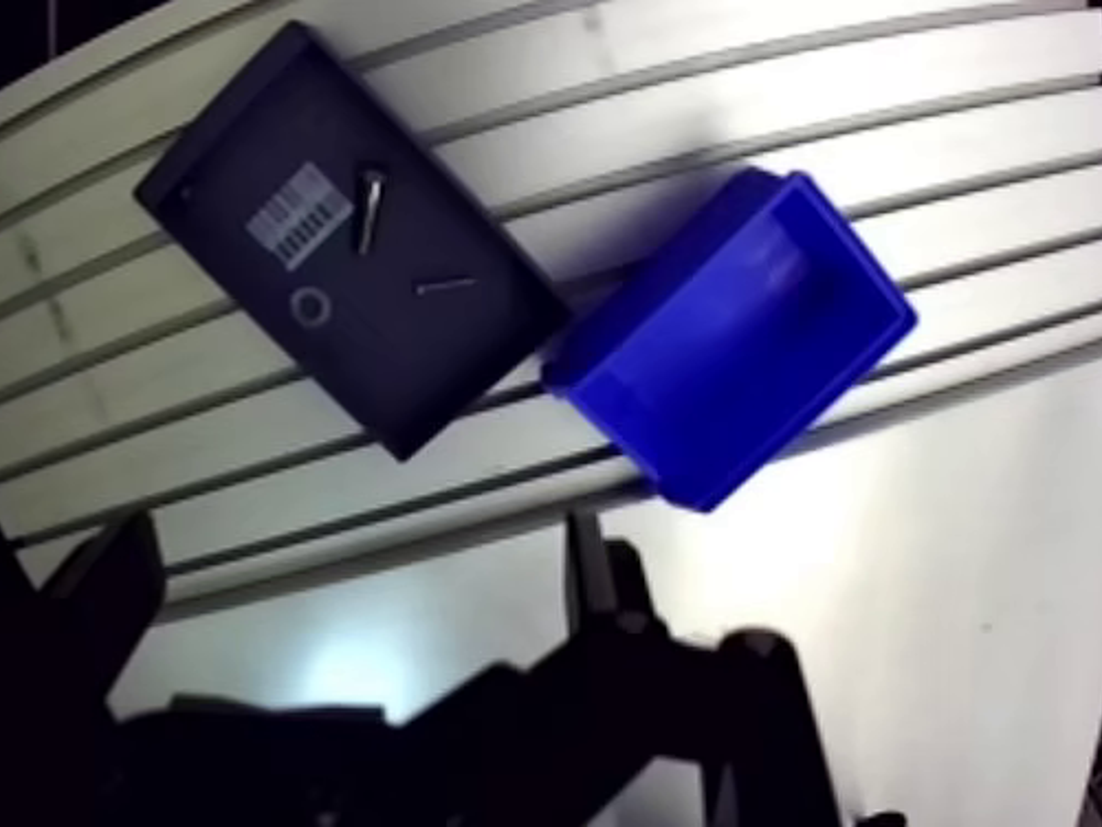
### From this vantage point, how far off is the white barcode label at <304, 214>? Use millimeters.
Depth: 427 millimeters.

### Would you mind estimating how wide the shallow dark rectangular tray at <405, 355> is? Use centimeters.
It measures about 13 centimeters.

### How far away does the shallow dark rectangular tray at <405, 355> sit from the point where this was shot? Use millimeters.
I'd say 459 millimeters.

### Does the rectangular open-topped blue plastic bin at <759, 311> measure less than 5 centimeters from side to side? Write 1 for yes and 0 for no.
0

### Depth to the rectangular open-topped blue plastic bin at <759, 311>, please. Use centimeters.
The rectangular open-topped blue plastic bin at <759, 311> sits about 46 centimeters away.

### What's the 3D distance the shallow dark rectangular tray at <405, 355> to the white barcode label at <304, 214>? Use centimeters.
Around 10 centimeters.

